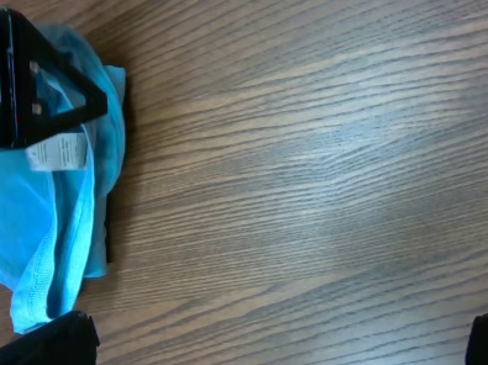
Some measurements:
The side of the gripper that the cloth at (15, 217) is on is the left.
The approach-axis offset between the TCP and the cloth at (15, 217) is 202 mm.
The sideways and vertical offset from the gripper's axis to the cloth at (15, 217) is 212 mm to the left and 81 mm down.
